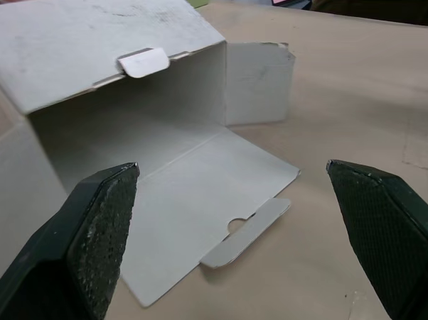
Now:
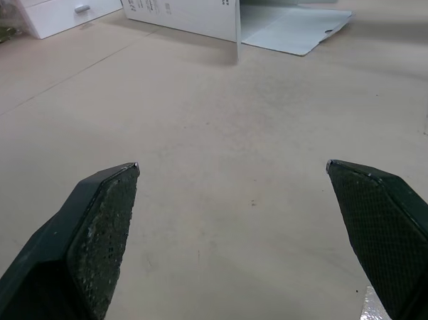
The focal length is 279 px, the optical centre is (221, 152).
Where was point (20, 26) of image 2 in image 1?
hidden
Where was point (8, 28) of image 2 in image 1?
hidden
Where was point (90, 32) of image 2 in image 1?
hidden
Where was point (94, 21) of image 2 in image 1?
hidden
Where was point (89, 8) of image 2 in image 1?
hidden
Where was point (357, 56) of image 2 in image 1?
[348, 90]
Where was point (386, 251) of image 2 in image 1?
on the gripper
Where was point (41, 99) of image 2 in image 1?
hidden
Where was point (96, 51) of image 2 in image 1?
hidden
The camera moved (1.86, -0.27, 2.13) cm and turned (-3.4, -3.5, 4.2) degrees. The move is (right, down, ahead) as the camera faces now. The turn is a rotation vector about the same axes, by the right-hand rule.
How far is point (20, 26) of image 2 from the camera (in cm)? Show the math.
In image 1: hidden, so can't triangulate
Estimated depth ~ 44.0 cm
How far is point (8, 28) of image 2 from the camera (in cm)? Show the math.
In image 1: hidden, so can't triangulate
Estimated depth ~ 44.6 cm
